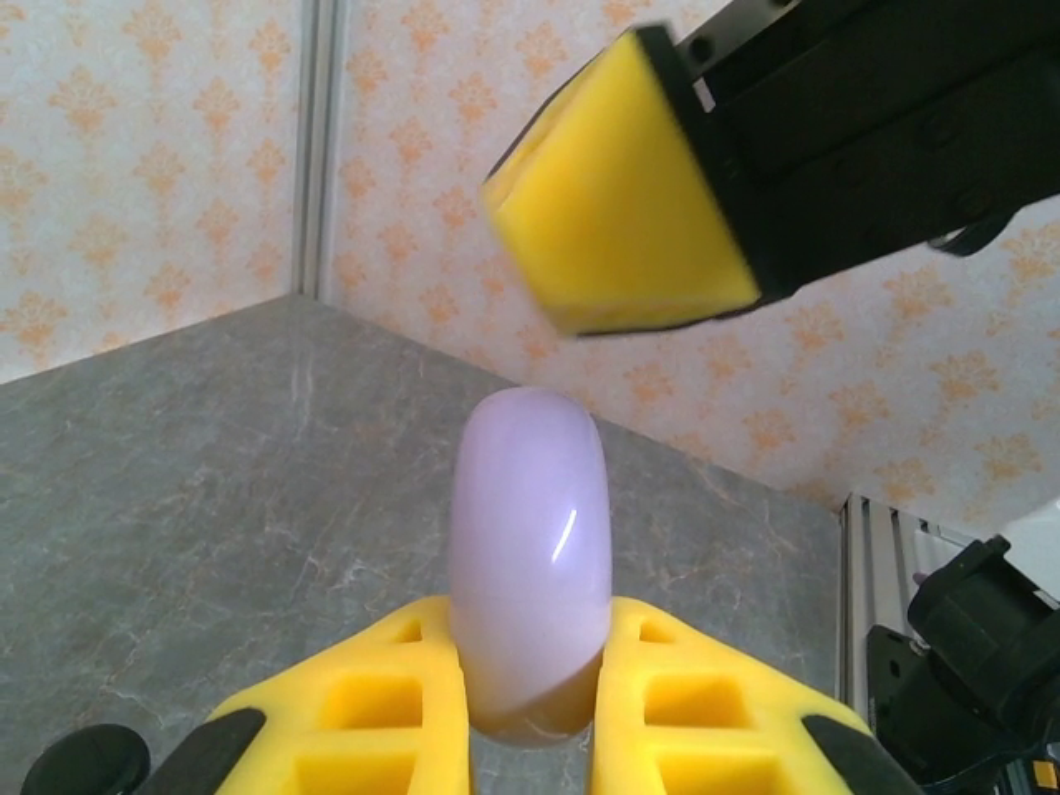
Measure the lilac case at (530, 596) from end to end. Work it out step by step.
Real size ~ 4.3 cm
Edges: (530, 388), (530, 744)
Size in the image = 744 - 388 = 356 px
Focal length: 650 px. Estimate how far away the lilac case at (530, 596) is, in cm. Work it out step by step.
Depth = focal length * real size / size in the image = 650 * 4.3 / 356 = 7.9 cm
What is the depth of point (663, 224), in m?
0.117
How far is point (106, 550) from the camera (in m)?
0.426
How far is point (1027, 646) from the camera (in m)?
0.334
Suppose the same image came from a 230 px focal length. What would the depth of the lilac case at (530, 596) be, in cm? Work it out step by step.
Depth = focal length * real size / size in the image = 230 * 4.3 / 356 = 2.8 cm
